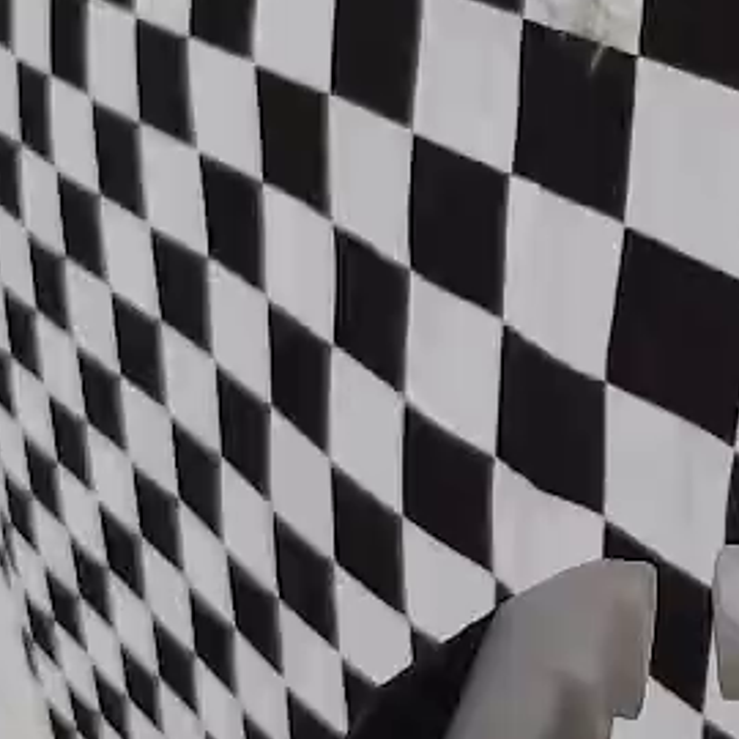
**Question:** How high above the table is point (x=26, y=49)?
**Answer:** 0.000 metres

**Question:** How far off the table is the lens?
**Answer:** 0.108 metres

